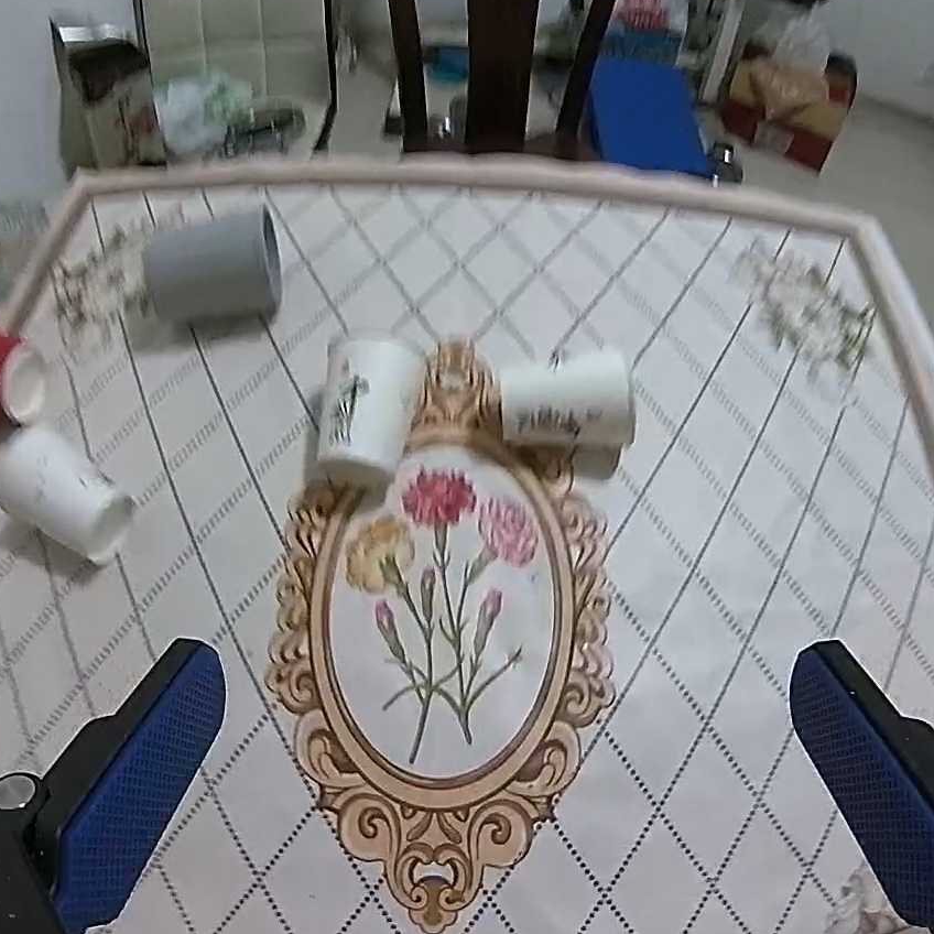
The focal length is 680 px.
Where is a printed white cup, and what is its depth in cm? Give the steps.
Pixel: (367, 414)
Opposite edges: (318, 401), (409, 422)
Size in pixels = √((409 - 318)² + (422 - 401)²) = 93 px
Actual size ≈ 6.3 cm
Distance = focal length · actual size / size in pixels = 680 · 6.3 / 93 = 46.1 cm
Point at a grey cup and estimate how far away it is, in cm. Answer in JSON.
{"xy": [213, 263], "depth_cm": 47.1}
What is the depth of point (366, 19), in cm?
198.3
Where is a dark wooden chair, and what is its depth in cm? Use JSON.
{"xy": [508, 23], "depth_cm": 104.9}
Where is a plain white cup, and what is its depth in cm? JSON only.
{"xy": [62, 495], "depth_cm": 37.8}
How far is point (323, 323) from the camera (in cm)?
53.5
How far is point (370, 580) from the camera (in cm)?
43.2
